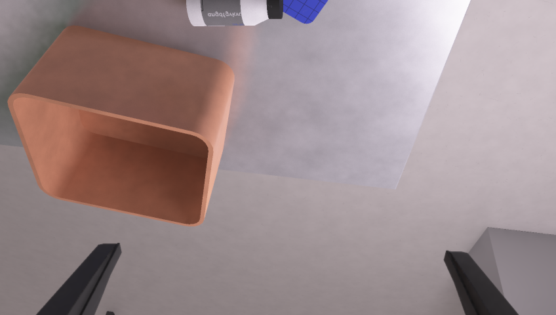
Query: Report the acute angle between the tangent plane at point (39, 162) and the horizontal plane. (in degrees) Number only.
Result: 90
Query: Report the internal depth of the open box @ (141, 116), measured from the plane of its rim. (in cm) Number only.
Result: 12.2
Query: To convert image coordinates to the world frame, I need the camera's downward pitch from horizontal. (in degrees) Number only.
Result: 41
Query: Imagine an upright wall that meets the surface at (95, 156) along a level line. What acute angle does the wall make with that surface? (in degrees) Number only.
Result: 0
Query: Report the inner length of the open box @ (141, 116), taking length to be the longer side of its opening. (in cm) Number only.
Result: 21.0
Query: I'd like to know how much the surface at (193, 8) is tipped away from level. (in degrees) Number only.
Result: 21
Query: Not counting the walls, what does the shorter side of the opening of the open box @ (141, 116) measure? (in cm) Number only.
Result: 18.4
